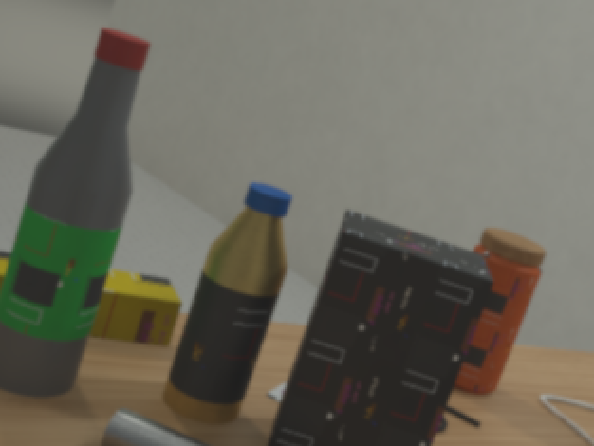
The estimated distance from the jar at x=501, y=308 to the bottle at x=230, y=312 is 29.8 cm.
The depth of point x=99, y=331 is 72.2 cm.
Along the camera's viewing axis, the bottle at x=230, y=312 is 62.5 cm out.
